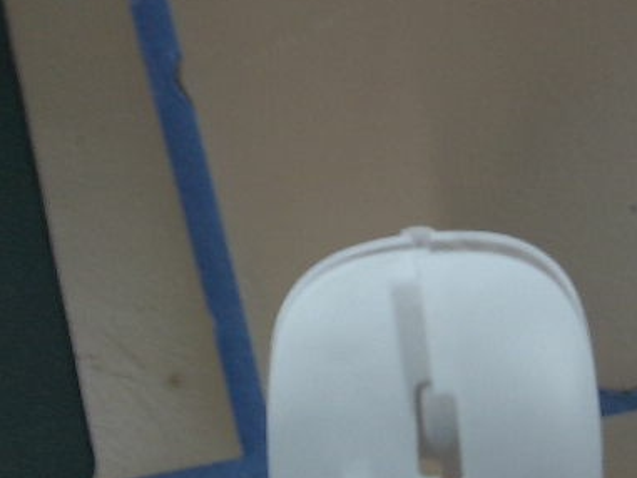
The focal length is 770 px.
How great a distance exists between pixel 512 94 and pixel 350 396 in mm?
115

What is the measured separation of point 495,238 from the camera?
0.217m

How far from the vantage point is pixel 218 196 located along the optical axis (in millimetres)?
218

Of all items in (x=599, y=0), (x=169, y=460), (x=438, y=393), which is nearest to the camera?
(x=438, y=393)

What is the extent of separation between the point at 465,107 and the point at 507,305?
9.5 centimetres

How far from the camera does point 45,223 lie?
0.219 metres

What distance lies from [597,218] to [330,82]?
85mm

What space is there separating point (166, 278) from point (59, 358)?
38 mm

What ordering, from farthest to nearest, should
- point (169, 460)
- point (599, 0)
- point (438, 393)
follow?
point (169, 460) → point (599, 0) → point (438, 393)

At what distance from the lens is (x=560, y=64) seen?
21.1cm

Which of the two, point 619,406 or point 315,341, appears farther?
point 619,406

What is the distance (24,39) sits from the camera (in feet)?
0.695

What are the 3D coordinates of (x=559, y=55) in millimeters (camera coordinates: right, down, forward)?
(67, -51, 211)

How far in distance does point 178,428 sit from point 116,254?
0.054 metres

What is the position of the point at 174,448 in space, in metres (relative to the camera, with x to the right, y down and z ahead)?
(-0.042, 0.062, 0.230)

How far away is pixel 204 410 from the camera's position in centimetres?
22.8

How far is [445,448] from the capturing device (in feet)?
0.436

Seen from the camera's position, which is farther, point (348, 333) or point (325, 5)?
point (325, 5)

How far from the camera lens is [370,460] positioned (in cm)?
13.4

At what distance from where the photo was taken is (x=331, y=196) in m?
0.218

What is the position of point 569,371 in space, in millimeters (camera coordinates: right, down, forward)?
(44, 23, 132)

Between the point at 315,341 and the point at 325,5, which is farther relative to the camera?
the point at 325,5

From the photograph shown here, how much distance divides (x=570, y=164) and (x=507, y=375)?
103 millimetres
